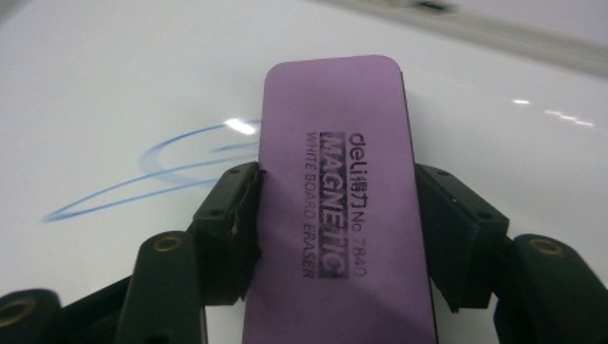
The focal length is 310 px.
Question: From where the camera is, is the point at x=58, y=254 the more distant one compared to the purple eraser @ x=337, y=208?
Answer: Yes.

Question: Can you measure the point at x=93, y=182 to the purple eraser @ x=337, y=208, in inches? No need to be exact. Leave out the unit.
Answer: 5

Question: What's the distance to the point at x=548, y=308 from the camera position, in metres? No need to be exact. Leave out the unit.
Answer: 0.05

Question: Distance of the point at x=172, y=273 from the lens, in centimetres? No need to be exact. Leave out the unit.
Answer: 6

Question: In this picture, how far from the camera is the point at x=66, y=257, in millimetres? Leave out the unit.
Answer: 127

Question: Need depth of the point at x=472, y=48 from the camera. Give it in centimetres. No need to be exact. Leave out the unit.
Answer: 15

